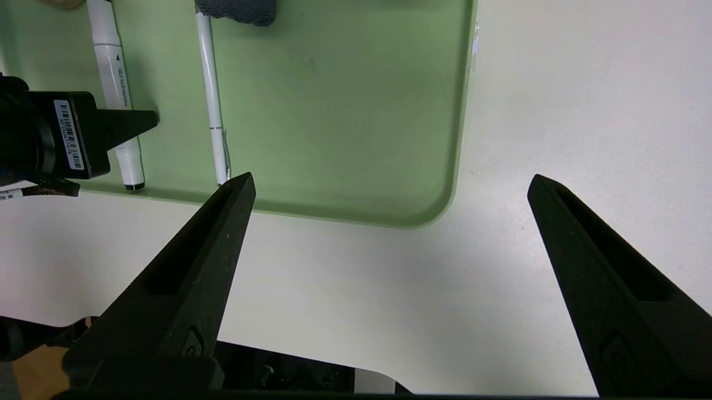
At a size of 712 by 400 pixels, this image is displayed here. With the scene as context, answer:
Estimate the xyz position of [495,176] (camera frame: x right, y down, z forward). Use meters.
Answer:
(0.097, -0.020, 0.258)

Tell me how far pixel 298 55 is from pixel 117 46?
0.502 feet

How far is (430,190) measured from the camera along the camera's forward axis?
0.267 metres

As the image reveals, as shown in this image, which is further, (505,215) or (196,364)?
(505,215)

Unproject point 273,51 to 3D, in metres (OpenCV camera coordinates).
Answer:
(-0.062, -0.113, 0.265)

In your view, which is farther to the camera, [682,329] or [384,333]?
[384,333]

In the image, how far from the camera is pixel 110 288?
0.353m

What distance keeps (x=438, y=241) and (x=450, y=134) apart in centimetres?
8.0

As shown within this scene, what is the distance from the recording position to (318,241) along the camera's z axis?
297 mm

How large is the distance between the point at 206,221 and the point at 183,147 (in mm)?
224

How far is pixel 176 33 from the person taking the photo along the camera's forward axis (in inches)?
10.96

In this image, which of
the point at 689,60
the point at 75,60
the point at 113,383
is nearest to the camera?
the point at 113,383

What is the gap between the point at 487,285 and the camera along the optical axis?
277 millimetres

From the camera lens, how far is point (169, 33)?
0.279 meters

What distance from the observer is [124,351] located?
0.065 m

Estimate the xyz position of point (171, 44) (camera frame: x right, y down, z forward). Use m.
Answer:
(-0.146, -0.125, 0.280)

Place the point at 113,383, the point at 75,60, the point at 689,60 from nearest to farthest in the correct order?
the point at 113,383
the point at 689,60
the point at 75,60

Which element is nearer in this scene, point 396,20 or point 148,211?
point 396,20

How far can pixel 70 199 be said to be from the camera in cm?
33.7

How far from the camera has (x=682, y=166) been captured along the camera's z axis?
23.3 centimetres

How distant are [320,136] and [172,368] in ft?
0.737

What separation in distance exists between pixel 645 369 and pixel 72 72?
40.6cm

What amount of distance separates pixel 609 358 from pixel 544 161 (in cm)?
19.2
